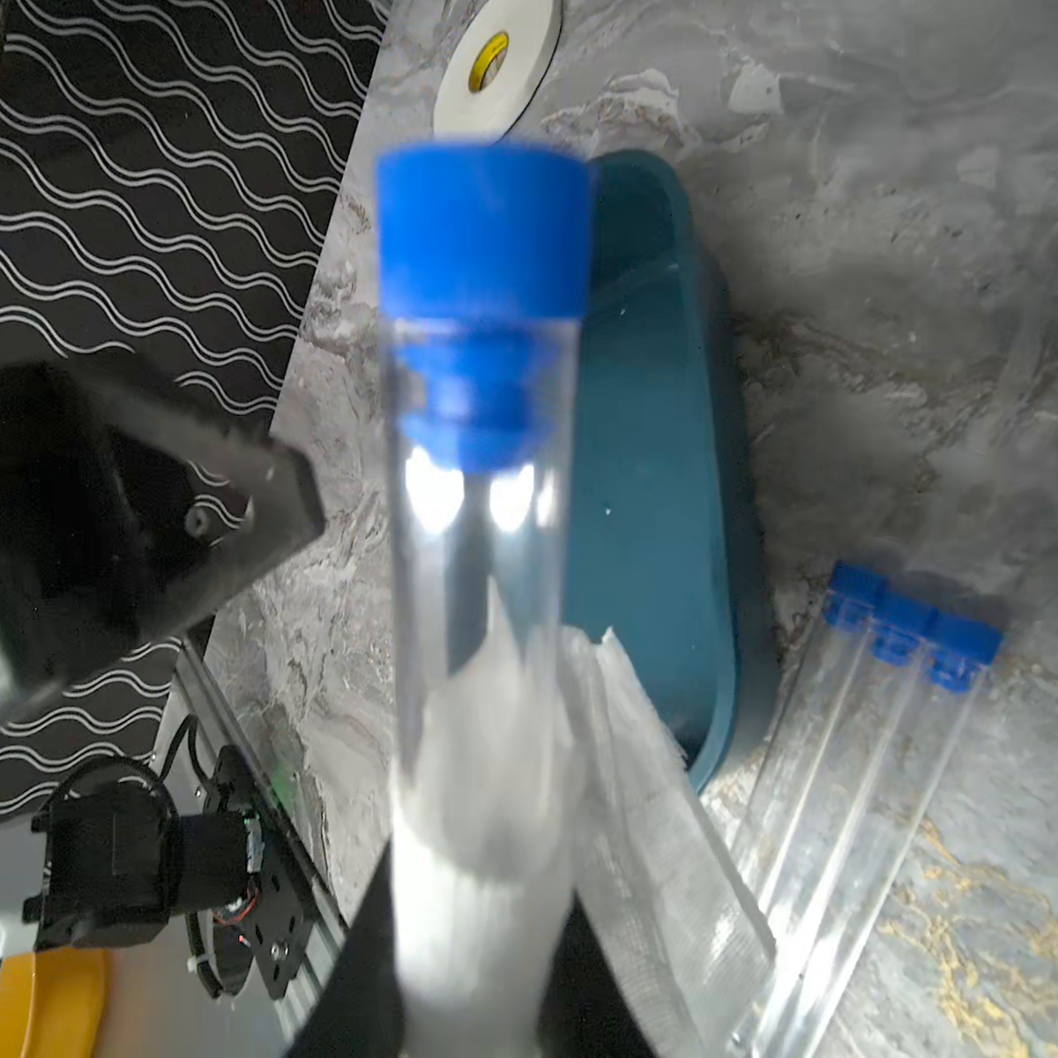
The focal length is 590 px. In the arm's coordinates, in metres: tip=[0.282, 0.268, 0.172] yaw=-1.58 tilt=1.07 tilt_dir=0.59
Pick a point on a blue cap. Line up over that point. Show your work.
Blue cap: at (966, 641)
Where the gripper would land: (824, 802)
Gap right in the image: about 0.050 m
Gap up in the image: about 0.043 m
Image right, in the arm's axes = (cos(yaw), sin(yaw)) = (cos(-1.58), sin(-1.58)) = (-0.009, -1.000)
Image up, in the arm's axes = (-sin(yaw), cos(yaw)) = (1.000, -0.009)
Move = gap right * image right + gap up * image up = 0.050 * (-0.009, -1.000) + 0.043 * (1.000, -0.009) = (0.043, -0.050) m
New position = tip + move = (0.282, 0.268) + (0.043, -0.050) = (0.325, 0.218) m
Distance to move = sqrt(0.043^2 + (-0.050)^2) = 0.066 m
Lined up to begin with (within 0.02 m)? 0.066 >= 0.02, so no
